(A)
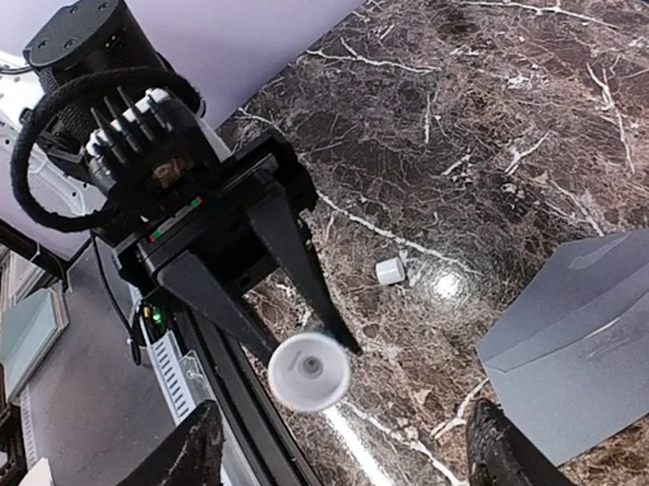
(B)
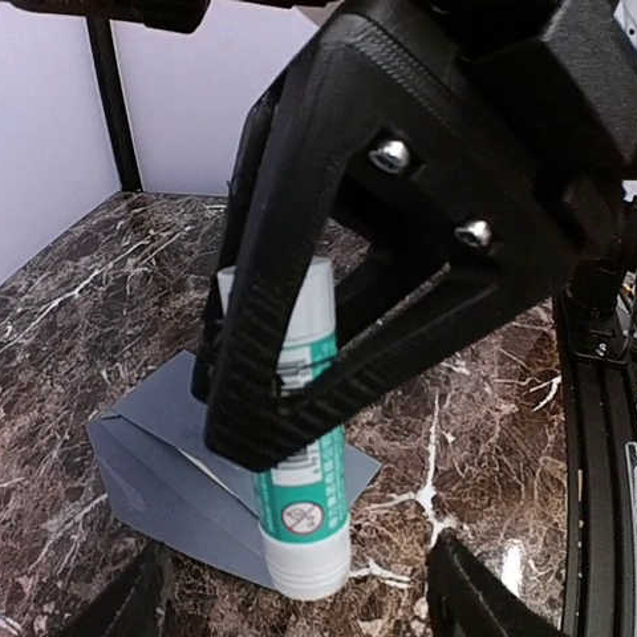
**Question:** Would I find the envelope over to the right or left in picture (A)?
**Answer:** right

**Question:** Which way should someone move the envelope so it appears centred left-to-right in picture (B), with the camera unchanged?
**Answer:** right

